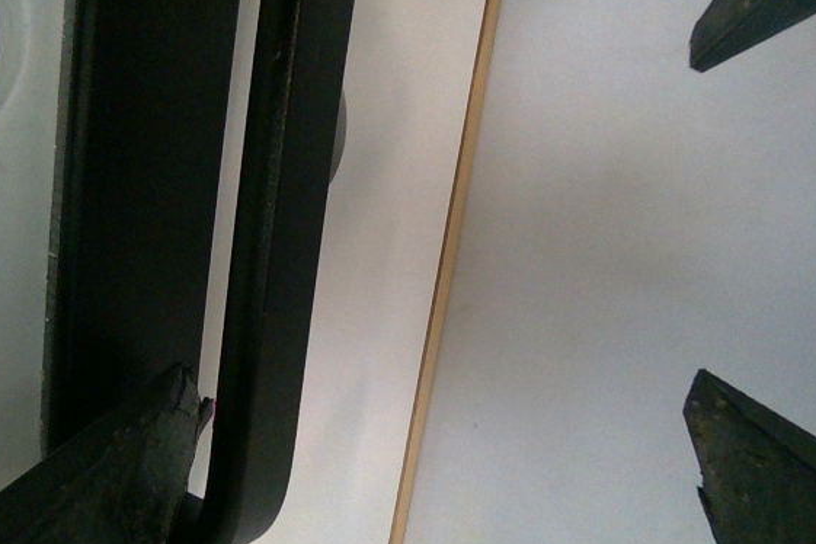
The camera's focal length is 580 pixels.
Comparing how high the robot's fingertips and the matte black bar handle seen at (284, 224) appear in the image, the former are lower.
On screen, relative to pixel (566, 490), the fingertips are higher.
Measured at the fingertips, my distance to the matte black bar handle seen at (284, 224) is 4.5 cm.
